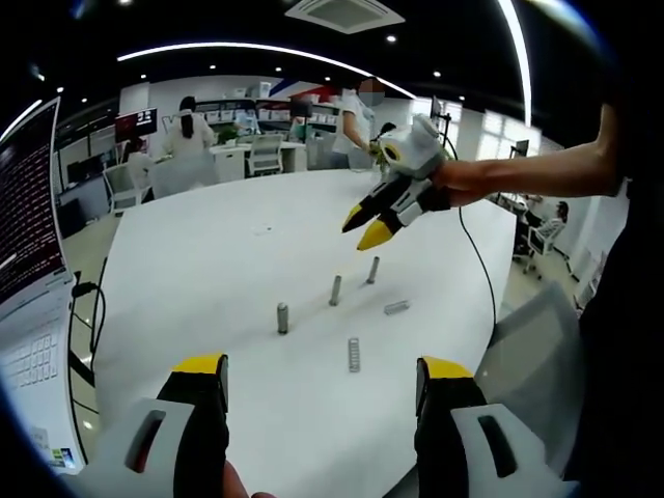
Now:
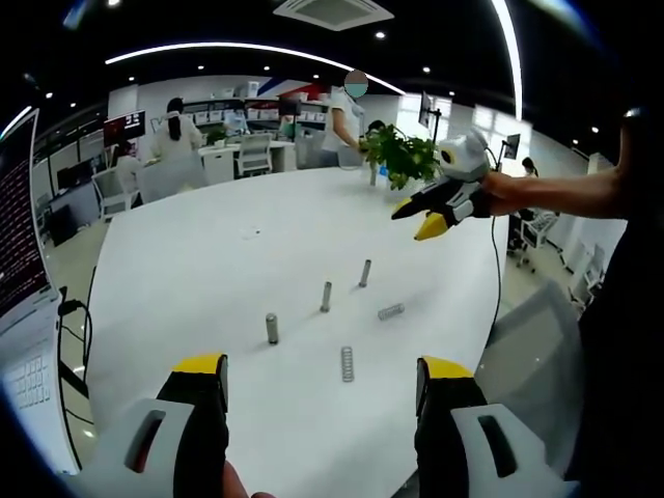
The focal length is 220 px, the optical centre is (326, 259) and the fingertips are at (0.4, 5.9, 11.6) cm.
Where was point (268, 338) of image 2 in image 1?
[278, 328]
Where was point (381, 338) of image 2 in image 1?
[387, 332]
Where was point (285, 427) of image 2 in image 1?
[291, 416]
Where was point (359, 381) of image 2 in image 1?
[365, 373]
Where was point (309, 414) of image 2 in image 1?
[315, 403]
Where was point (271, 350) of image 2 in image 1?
[280, 339]
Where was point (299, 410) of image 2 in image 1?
[305, 399]
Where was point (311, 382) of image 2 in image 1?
[318, 371]
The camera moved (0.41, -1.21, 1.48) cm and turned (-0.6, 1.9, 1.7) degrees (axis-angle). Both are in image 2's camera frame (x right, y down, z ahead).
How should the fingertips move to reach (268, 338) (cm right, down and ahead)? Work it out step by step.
Same point in image 1: (278, 328)
Lens distortion: too large to triangulate
Depth ≈ 29.5 cm
Right of the camera ≈ -8.5 cm
Down from the camera ≈ 11.5 cm
From the fingertips = (right, down, depth) − fingertips = (-8.5, 11.5, 29.5) − (0.4, 5.9, 11.6) = (-8.9, 5.6, 17.9) cm
Between the fingers? no
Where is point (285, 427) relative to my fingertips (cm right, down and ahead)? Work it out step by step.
Same point in image 1: (291, 416)
Lens distortion: too large to triangulate
Depth ≈ 19.6 cm
Right of the camera ≈ -4.7 cm
Down from the camera ≈ 19.5 cm
From the fingertips = (right, down, depth) − fingertips = (-4.7, 19.5, 19.6) − (0.4, 5.9, 11.6) = (-5.1, 13.6, 8.0) cm
Between the fingers? no
